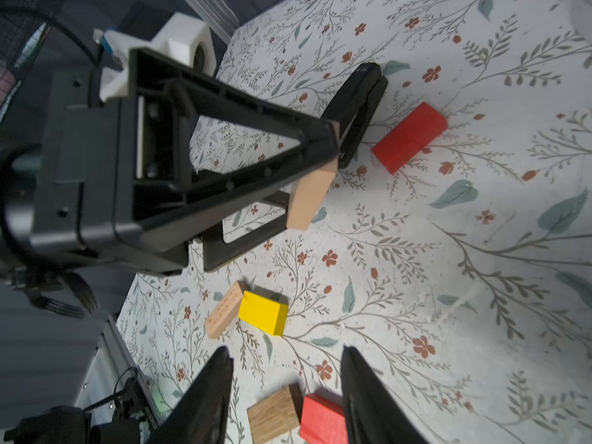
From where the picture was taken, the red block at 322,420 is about 201 millimetres away.
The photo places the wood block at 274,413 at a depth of 227 millimetres.
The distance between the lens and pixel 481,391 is 165 millimetres.
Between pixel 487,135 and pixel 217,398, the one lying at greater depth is pixel 487,135.
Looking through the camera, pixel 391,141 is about 240 millimetres away.
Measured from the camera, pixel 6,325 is 437 millimetres away.
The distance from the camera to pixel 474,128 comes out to 214 millimetres.
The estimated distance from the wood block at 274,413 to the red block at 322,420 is 50 millimetres.
